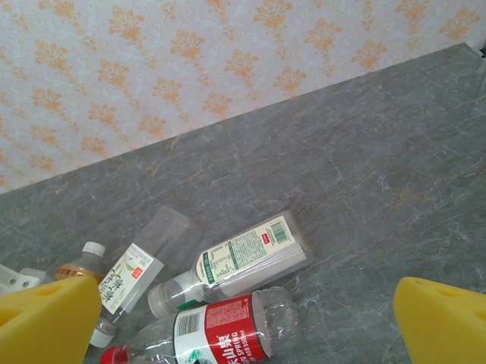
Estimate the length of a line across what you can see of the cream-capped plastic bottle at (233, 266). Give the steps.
Actual span ~ 20.4 cm
Opposite edges: (150, 307), (302, 234)
Span in the image = sqrt((302 - 150)**2 + (307 - 234)**2) = 169 px
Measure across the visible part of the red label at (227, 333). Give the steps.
Actual span ~ 5.0 cm
Opposite edges: (207, 339), (254, 327)
Span in the image = sqrt((254 - 207)**2 + (339 - 327)**2) = 49 px
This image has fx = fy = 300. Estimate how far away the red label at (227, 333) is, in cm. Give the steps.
Depth = focal length * actual span / span in the image = 300 * 5.0 / 49 = 30.6 cm
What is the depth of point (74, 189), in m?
0.622
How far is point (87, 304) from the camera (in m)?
0.087
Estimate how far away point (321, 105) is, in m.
0.527
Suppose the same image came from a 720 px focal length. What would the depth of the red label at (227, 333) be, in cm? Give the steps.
Depth = focal length * actual span / span in the image = 720 * 5.0 / 49 = 73.5 cm
